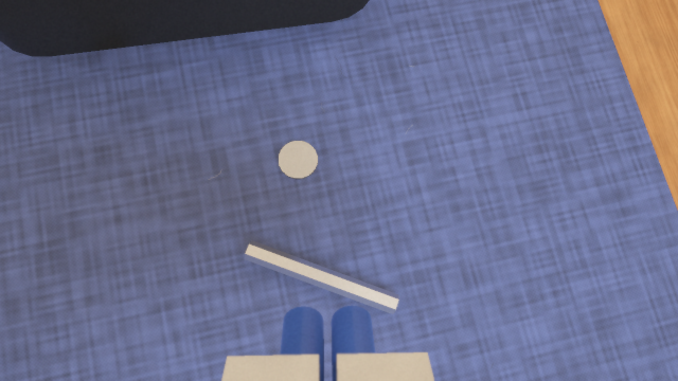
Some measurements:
<question>What left-right and up-down translation of the end effector aligns it with the coin, leaving depth alone? I need it in centimetres.</question>
<answer>Slide 1.4 cm to the left and 0.3 cm up.</answer>
<question>Is it a move to the right to line the TCP up with the point at (245,249)?</question>
<answer>No.</answer>
<question>Give the along-axis distance from the fingertip plane to the driver bit. I need it in centimetres.</question>
<answer>7.7 cm forward.</answer>
<question>how much do i slide the jaws over and up or down so they're lined up on the point at (457,349)
I need it in centimetres.</question>
<answer>The offset is 6.1 cm to the right and 7.2 cm down.</answer>
<question>The gripper should point straight at the point at (23,73). How far must it move in each in-plane direction? I need it in centimetres.</question>
<answer>Move 15.3 cm to the left and 4.0 cm up.</answer>
